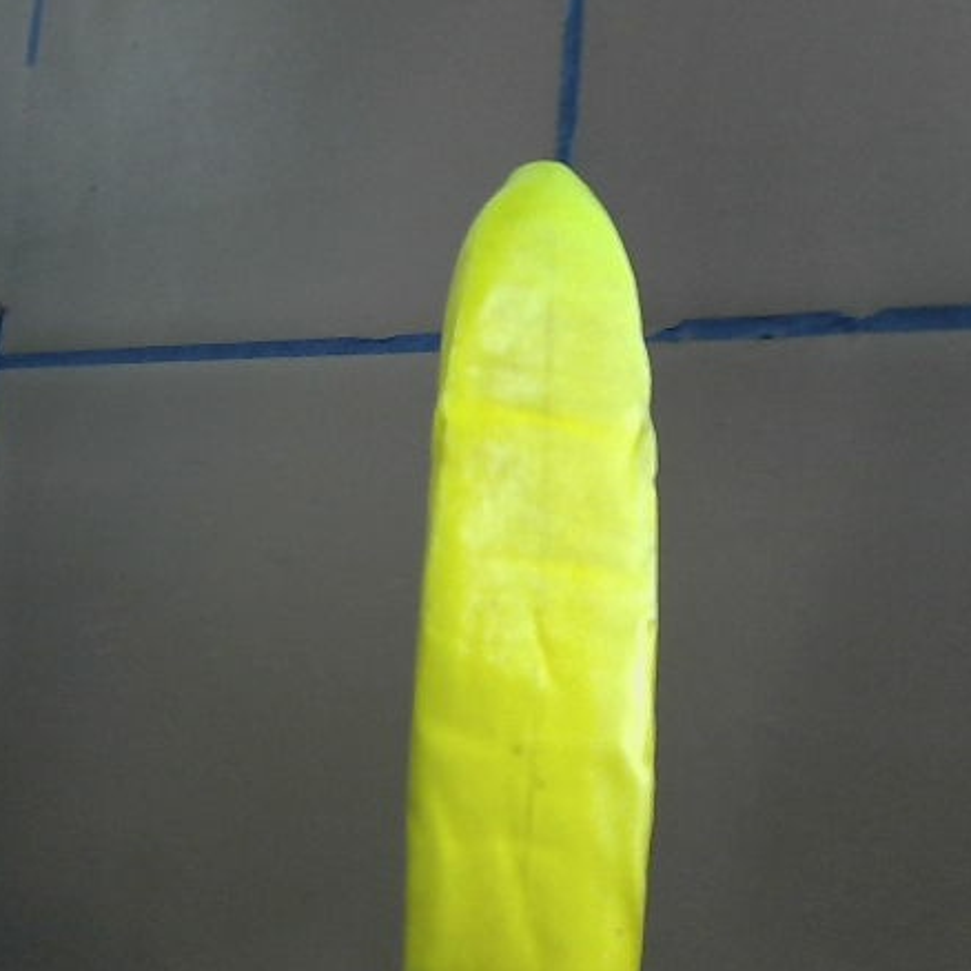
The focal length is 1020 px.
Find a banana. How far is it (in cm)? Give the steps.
Pixel: (537, 641)
Edge pixels: (422, 602), (655, 608)
Apparent size = sqrt((655 - 422)**2 + (608 - 602)**2) = 233 px
Actual size ~ 3.0 cm
Depth = focal length * actual size / apparent size = 1020 * 3.0 / 233 = 13.1 cm
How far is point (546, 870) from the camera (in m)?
0.12
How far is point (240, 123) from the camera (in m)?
0.59
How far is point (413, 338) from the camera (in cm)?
51.6
